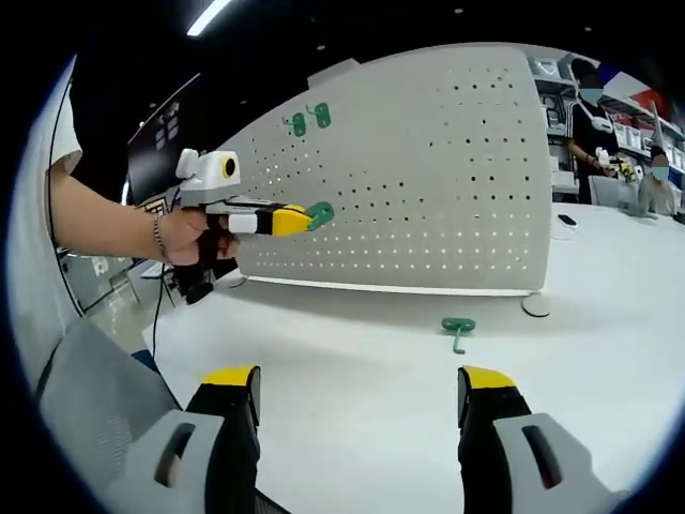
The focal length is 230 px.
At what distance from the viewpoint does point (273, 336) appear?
0.335 meters

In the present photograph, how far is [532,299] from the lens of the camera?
0.874 ft

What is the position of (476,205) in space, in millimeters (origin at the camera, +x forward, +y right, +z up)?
(270, 165, 79)

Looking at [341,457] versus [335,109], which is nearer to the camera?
[341,457]

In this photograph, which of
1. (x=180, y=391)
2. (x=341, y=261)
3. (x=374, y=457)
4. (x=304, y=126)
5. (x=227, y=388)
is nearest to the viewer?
(x=227, y=388)

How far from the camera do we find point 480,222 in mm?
277

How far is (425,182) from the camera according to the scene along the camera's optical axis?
0.953ft

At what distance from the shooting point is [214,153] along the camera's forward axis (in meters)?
0.211

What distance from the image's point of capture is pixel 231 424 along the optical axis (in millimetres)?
55

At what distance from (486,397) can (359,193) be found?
0.325 metres

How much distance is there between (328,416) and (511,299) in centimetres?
30.0

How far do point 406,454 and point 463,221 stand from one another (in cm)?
28.8

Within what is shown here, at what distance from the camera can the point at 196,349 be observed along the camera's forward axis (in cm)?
32.1

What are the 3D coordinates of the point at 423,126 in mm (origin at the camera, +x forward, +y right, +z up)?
(255, 91, 184)

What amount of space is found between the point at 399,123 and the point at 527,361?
340 millimetres

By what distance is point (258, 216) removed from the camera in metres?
0.228

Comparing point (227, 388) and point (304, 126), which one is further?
point (304, 126)

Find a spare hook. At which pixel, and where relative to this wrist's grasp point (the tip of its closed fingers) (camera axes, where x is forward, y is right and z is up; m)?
(458, 327), offset (0.129, 0.118, -0.025)

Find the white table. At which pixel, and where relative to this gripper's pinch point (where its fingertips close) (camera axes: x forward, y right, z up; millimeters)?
(353,363), offset (128, -13, -65)
